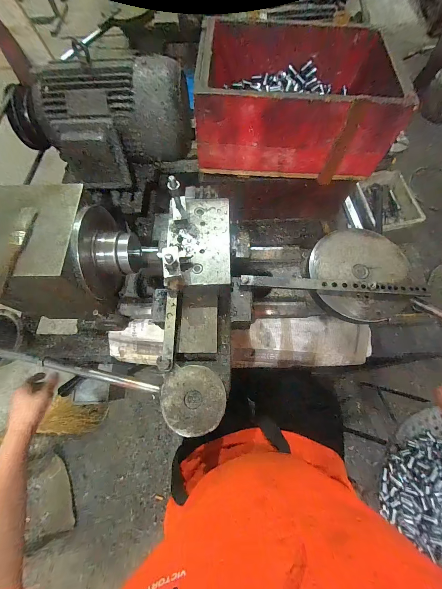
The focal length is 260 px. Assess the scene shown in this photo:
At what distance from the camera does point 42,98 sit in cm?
53.0

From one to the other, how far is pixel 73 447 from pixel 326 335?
122.1cm

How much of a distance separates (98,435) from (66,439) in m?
0.14

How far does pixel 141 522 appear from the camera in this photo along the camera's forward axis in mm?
1068

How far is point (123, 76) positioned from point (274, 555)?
735mm

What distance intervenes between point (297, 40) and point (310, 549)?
2.651 feet

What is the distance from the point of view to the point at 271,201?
65.9 cm

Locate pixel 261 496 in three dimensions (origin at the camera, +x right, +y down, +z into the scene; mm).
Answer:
(44, 222, 286)

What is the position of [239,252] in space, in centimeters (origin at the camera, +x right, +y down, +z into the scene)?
(3.6, -8.3, 51.5)

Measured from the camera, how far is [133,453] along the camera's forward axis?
1164mm

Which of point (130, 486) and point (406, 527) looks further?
point (130, 486)

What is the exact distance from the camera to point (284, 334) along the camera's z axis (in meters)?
0.57

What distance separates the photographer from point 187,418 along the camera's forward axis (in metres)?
0.39

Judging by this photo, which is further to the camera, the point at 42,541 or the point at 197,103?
the point at 42,541

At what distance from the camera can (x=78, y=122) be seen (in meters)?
0.50

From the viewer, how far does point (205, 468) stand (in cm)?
47.8

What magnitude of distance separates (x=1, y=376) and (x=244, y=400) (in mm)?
1400

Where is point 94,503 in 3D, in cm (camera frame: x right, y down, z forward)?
(-53.8, 88.7, 110.5)

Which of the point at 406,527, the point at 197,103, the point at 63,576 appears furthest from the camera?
the point at 63,576

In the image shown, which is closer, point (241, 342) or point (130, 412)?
point (241, 342)

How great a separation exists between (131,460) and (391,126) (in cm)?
141.7

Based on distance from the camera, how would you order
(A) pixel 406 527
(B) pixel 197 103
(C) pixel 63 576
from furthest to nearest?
(C) pixel 63 576
(A) pixel 406 527
(B) pixel 197 103

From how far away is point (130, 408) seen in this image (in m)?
1.22
